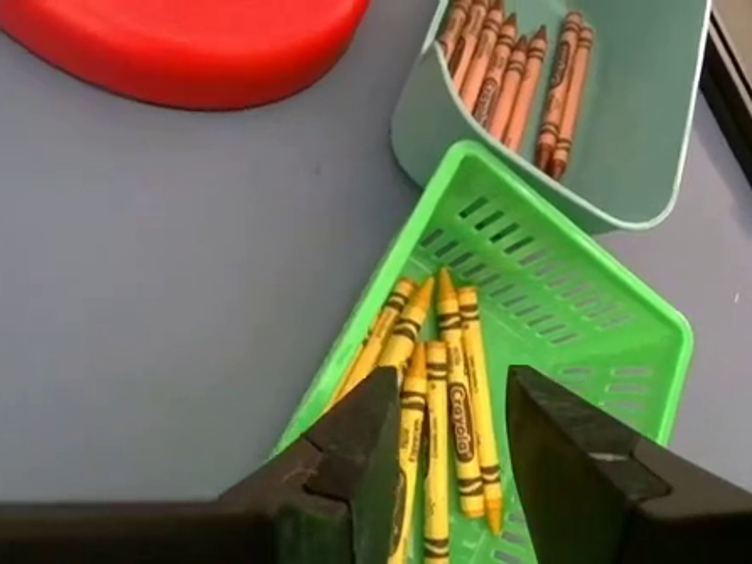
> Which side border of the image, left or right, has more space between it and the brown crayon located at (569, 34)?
left
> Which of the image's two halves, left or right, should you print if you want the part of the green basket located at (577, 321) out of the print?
left
